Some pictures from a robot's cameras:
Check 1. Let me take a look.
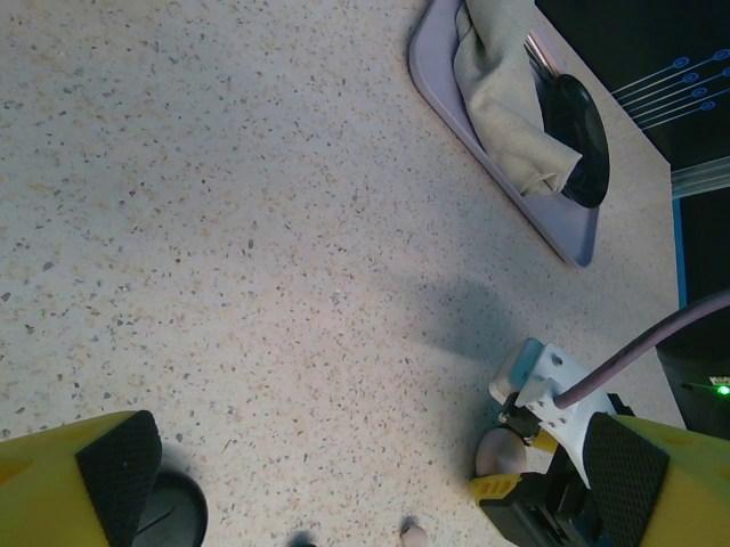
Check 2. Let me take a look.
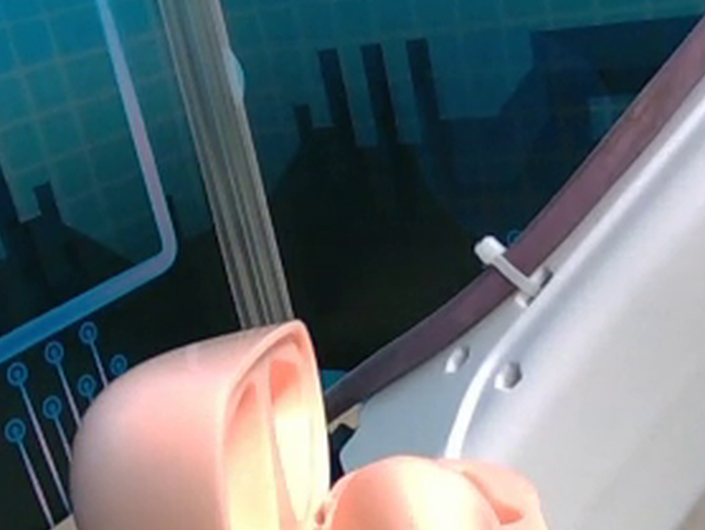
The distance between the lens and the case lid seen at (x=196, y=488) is 66 mm.
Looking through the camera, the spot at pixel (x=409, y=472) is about 70 mm away.
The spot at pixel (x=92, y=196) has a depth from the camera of 819 mm.
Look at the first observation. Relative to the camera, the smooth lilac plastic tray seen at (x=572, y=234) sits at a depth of 488 mm.
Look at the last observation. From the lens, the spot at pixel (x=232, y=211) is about 925 mm away.
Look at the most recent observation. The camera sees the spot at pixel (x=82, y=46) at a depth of 808 mm.
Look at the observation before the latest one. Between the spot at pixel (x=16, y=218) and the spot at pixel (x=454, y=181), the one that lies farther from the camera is the spot at pixel (x=454, y=181).
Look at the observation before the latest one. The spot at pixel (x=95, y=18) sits 213 mm from the camera.
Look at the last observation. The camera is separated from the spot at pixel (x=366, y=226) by 886 mm.
